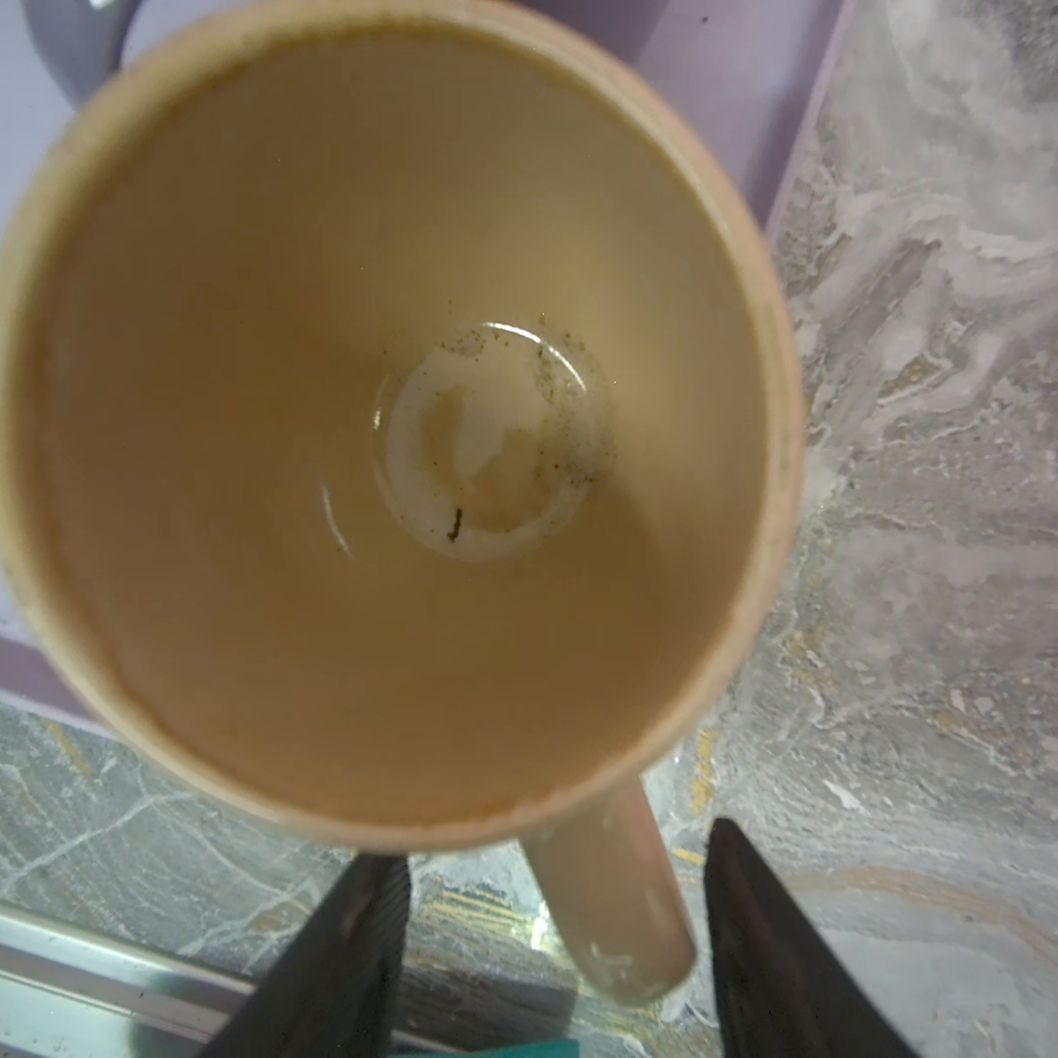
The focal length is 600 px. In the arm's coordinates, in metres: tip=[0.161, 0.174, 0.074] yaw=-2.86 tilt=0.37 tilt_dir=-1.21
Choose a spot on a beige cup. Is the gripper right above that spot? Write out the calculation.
Beige cup: pixel (544, 443)
Where the gripper would land: (546, 855)
Offset right in the picture ≈ -0.001 m
Offset up in the picture ≈ 0.062 m
Picture right, in the arm's axes = (cos(yaw), sin(yaw)) = (cos(-2.86), sin(-2.86)) = (-0.961, -0.278)
Picture up, in the arm's axes = (-sin(yaw), cos(yaw)) = (0.278, -0.961)
Move = offset right × picture right + offset up × picture up = -0.001 × (-0.961, -0.278) + 0.062 × (0.278, -0.961) = (0.018, -0.059) m
Goal = tip + move = (0.161, 0.174) + (0.018, -0.059) = (0.179, 0.115) m
Length of the move = √(0.018² + (-0.059)²) = 0.062 m
Lined up (within 0.02 m)? 0.062 ≥ 0.02, so no
